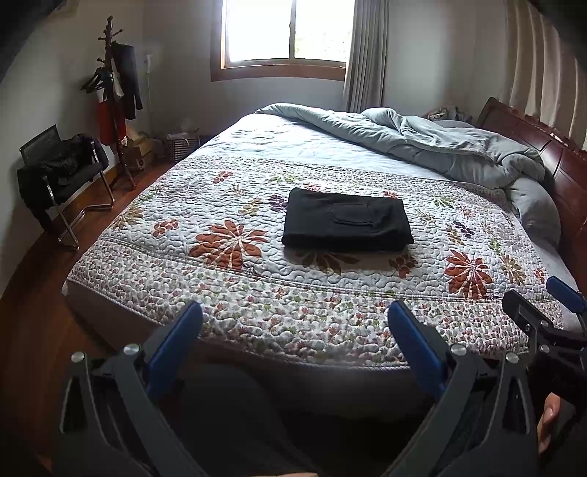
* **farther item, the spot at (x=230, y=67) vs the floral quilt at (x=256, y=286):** The spot at (x=230, y=67)
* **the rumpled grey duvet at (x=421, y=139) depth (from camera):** 100.8 cm
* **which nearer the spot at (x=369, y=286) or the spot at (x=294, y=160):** The spot at (x=369, y=286)
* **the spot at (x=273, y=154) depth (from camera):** 104.4 cm
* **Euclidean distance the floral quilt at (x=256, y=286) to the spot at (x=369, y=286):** 23.3 cm
